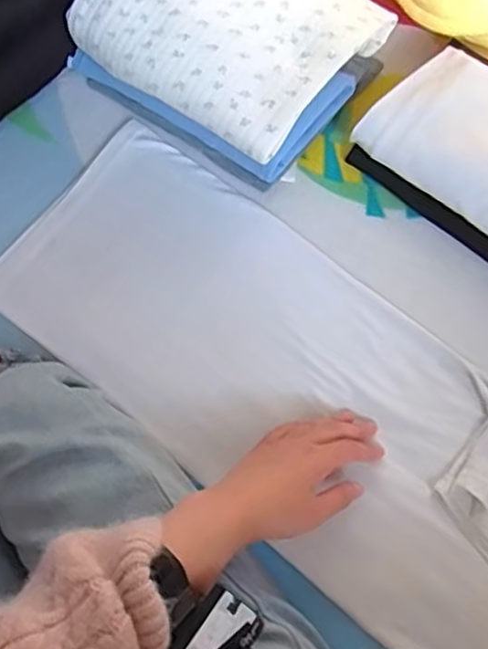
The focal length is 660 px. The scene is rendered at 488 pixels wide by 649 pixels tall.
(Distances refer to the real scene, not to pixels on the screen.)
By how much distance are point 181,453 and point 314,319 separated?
0.548 ft

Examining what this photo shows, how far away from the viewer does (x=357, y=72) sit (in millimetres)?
675

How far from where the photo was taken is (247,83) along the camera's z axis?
23.15 inches

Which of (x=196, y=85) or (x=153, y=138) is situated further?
(x=153, y=138)

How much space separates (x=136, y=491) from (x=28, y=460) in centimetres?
8.3

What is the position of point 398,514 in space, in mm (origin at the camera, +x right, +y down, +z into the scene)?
(120, 151, 563)

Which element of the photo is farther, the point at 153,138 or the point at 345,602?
the point at 153,138

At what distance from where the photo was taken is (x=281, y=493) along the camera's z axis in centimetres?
49.3

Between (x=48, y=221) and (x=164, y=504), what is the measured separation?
1.013 ft

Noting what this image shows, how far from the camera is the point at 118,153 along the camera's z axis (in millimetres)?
667

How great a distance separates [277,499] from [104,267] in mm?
272

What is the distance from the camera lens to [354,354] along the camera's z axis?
59.8 centimetres

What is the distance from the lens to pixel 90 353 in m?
0.606

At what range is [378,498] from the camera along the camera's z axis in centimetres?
56.7

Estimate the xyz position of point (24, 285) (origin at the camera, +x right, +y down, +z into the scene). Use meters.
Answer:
(-0.211, -0.038, 0.612)

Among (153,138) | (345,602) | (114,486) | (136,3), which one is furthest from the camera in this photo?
(153,138)

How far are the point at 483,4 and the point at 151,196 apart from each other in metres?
0.380

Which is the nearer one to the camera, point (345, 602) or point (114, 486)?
point (114, 486)

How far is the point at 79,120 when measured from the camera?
2.232 feet

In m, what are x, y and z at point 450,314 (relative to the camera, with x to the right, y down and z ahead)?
(0.182, -0.011, 0.631)

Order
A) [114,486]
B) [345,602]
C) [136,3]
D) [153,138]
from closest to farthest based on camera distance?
[114,486]
[345,602]
[136,3]
[153,138]

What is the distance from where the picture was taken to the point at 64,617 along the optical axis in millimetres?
364

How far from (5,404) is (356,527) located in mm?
297
